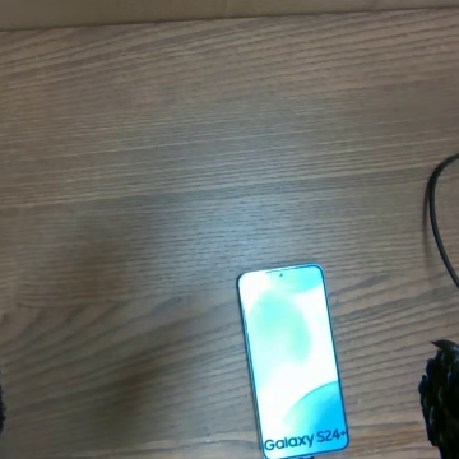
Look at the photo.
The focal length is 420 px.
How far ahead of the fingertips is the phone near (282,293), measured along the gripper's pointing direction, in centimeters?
About 22.6 centimeters.

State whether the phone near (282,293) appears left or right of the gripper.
Right.

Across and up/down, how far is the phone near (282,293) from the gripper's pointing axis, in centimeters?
Right by 7.1 centimeters and down by 13.4 centimeters.

